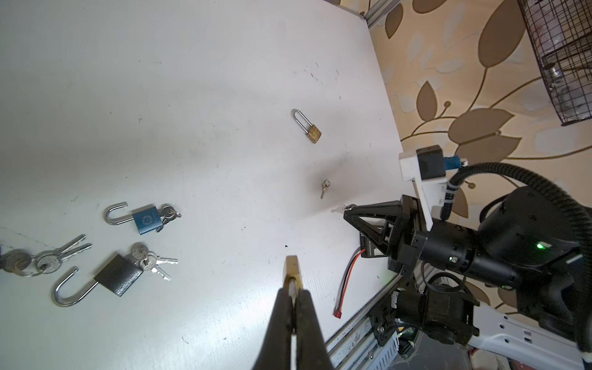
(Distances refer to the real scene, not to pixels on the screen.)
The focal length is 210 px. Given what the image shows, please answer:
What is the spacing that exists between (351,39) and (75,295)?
0.744 metres

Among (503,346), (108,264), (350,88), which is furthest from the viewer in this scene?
(350,88)

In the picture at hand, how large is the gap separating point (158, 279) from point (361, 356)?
0.383 meters

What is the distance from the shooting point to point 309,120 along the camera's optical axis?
0.441 metres

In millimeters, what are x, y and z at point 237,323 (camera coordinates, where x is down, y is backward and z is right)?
(182, -289, -81)

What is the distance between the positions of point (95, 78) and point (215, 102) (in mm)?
141

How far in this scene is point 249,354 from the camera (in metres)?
0.289

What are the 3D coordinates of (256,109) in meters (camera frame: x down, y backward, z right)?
(-0.127, -0.371, -0.071)

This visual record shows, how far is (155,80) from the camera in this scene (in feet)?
0.940

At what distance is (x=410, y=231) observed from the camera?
26.5 centimetres

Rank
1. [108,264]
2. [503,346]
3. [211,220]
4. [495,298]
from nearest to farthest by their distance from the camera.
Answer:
[108,264], [211,220], [503,346], [495,298]

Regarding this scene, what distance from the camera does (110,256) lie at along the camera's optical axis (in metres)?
0.228

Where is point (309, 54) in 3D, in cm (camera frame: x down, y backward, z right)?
(-28.6, -48.3, 3.2)

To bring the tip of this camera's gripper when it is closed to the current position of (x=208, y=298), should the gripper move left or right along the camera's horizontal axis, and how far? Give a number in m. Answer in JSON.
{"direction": "left", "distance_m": 0.115}

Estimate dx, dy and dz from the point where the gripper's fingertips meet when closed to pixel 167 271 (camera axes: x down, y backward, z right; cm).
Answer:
(5.0, -16.0, -15.7)

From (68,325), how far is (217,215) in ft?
0.559

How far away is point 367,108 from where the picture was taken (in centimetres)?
58.2

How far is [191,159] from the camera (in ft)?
0.962

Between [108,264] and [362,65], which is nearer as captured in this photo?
[108,264]

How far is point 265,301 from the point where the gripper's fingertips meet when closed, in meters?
0.255

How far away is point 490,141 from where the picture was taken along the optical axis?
547 mm

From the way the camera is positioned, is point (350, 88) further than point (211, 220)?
Yes

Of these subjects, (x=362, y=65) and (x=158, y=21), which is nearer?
(x=158, y=21)

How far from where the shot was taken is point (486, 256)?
237 millimetres

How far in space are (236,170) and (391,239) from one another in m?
0.247

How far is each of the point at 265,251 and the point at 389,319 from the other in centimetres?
32.1

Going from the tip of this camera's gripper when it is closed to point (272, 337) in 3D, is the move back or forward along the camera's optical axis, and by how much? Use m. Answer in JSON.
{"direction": "back", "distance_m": 0.028}
